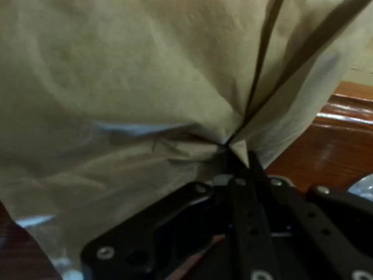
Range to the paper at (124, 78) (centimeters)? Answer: Roughly 14.1 centimeters.
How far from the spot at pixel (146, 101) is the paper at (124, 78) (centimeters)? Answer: I get 1.6 centimeters.
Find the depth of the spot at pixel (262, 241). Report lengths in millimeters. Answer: The camera is 83 millimeters from the spot at pixel (262, 241).
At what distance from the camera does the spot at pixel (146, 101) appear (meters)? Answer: Close to 0.142 meters.
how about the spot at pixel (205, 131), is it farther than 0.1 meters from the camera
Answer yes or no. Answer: yes
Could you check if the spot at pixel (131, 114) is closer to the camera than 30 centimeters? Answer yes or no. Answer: yes
